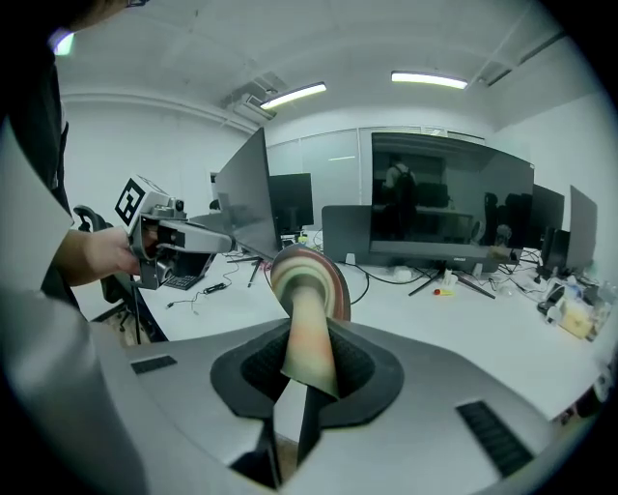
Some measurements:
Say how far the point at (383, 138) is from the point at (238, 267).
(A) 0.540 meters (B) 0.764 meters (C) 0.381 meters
B
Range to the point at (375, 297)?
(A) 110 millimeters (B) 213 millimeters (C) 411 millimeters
C
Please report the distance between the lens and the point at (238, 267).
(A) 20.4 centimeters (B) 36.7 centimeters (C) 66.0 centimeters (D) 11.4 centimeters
C
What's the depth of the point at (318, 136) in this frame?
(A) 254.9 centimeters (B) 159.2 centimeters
A
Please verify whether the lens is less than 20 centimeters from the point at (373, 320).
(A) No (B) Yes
A
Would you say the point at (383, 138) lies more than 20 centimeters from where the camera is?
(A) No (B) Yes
B
